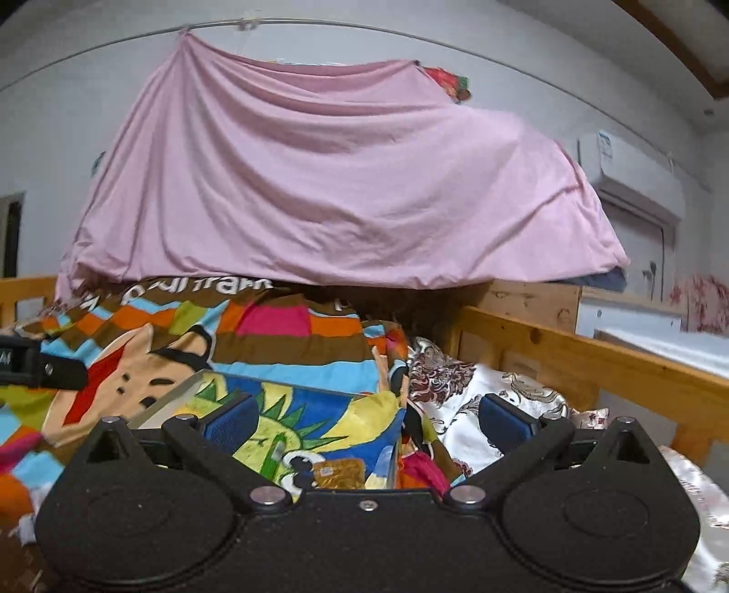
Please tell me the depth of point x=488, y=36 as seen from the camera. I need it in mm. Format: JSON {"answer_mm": 1088}
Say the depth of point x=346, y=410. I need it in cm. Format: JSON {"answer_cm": 50.7}
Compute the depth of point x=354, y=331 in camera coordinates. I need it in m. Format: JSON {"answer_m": 0.672}
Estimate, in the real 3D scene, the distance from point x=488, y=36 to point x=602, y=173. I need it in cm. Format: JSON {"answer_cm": 79.9}
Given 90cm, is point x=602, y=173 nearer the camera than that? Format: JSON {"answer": false}
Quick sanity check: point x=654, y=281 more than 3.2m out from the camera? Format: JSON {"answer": false}
